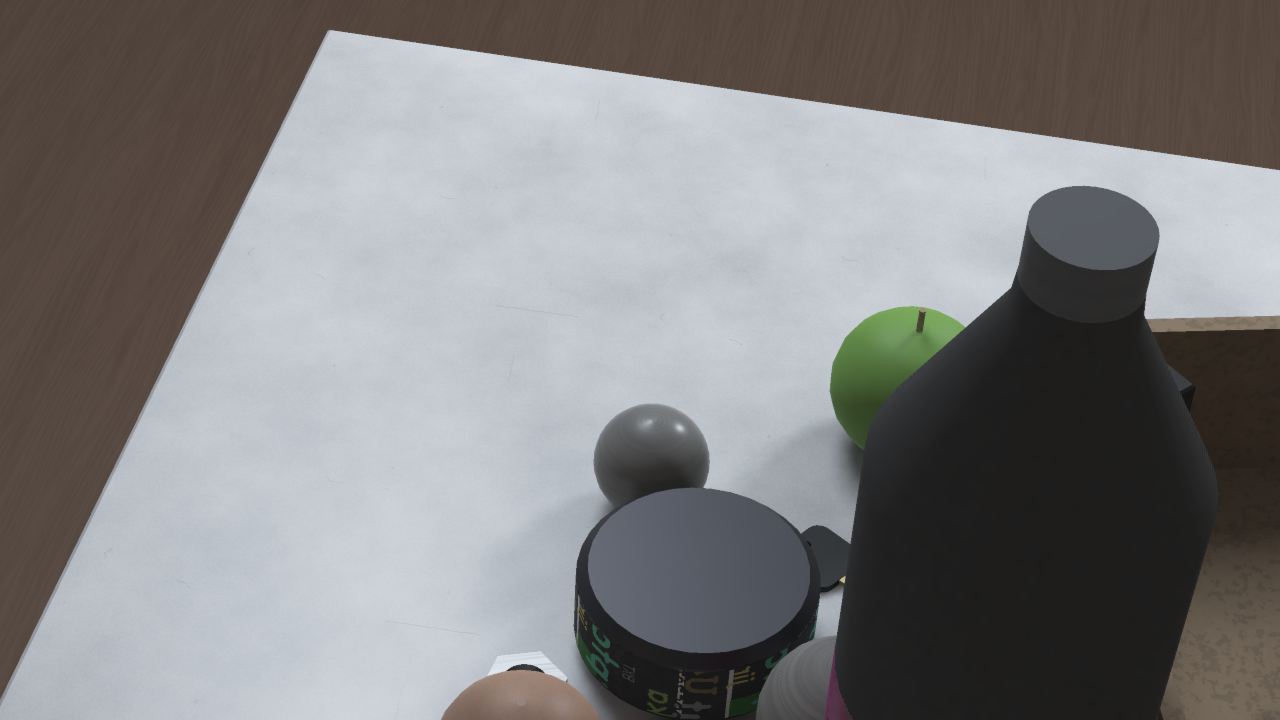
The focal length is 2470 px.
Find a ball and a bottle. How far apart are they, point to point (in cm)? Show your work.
Ball: pixel (649, 453), depth ≈ 88.9 cm
Bottle: pixel (1031, 499), depth ≈ 57.9 cm
Gap across the image ≈ 8.8 cm
Depth gap = 88.9 - 57.9 = 31.0 cm
Total distance = √(gap across the image² + depth gap²) = √(8.8² + 31.0²) = 32.2 cm
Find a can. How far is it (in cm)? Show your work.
Location: (693, 601)
Edge pixels: (575, 599), (817, 608)
Apparent size = √((817 - 575)² + (608 - 599)²) = 242 px
Real size ≈ 8.3 cm
Distance from the camera = focal length · real size / apparent size = 2470 · 8.3 / 242 = 84.7 cm
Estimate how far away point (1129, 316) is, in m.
0.57
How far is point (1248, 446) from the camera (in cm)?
94.0
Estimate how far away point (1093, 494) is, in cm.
57.8
